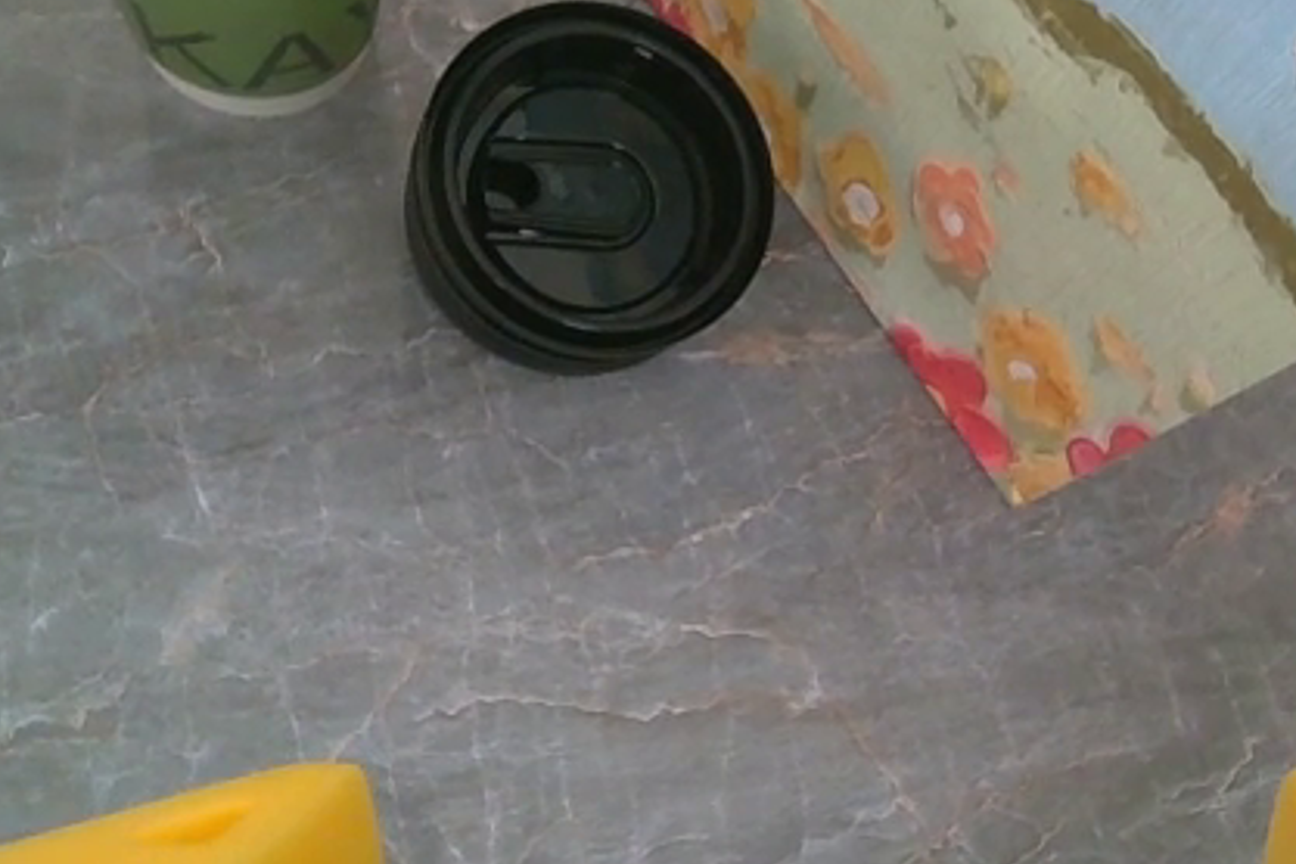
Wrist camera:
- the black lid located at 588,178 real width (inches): 4
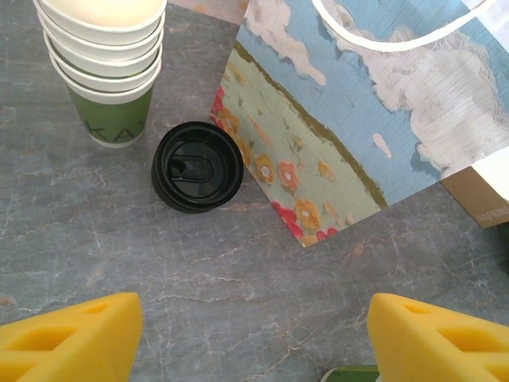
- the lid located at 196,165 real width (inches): 4
